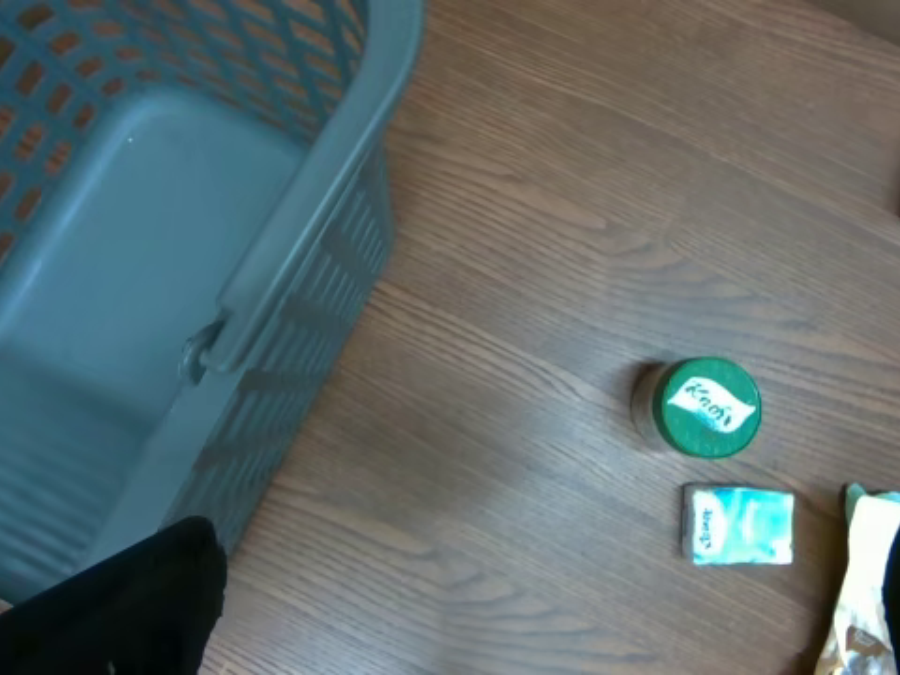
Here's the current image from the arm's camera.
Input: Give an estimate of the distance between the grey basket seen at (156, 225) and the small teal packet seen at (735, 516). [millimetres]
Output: They're about 470 millimetres apart.
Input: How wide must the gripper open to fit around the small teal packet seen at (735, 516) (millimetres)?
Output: Probably around 54 millimetres.
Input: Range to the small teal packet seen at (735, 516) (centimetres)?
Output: Looks like 44 centimetres.
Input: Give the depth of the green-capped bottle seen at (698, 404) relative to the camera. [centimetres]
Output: I'd estimate 39 centimetres.
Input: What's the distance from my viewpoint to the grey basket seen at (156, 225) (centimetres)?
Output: Looks like 44 centimetres.
